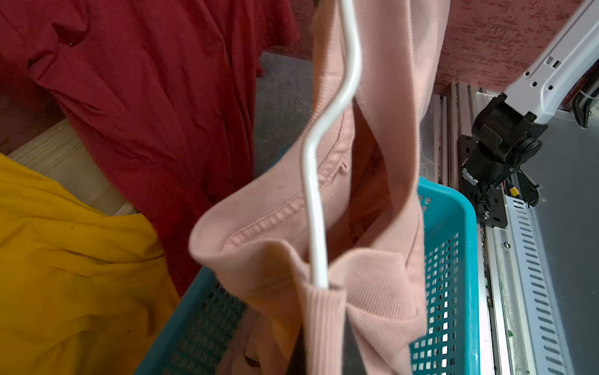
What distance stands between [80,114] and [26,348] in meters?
0.241

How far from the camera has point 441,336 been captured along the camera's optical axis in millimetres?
273

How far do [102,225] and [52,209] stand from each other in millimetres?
55

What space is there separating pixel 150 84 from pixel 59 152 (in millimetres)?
216

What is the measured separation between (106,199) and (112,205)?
15 mm

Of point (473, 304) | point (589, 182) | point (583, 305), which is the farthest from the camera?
point (589, 182)

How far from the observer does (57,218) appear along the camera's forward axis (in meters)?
0.352

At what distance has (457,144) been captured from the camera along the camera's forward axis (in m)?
0.530

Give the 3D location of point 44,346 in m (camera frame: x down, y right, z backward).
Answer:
(0.144, -0.247, -0.300)

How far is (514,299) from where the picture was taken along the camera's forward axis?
353mm

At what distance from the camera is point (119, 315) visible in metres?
0.340

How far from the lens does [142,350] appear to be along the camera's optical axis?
337 millimetres

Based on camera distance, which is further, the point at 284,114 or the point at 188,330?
the point at 284,114

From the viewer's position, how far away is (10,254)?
0.335 m

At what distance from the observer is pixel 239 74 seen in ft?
1.488

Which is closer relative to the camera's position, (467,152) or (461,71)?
(467,152)

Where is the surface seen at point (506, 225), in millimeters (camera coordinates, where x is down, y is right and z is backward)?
(57, 338, -410)

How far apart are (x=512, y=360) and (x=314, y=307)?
389 mm

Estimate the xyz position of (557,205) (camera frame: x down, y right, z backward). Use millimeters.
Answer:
(30, 460, -437)

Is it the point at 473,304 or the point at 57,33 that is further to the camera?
the point at 57,33

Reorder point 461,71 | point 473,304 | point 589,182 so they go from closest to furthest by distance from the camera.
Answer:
1. point 473,304
2. point 589,182
3. point 461,71

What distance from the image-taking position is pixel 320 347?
6.5cm

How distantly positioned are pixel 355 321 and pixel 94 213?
0.385 meters
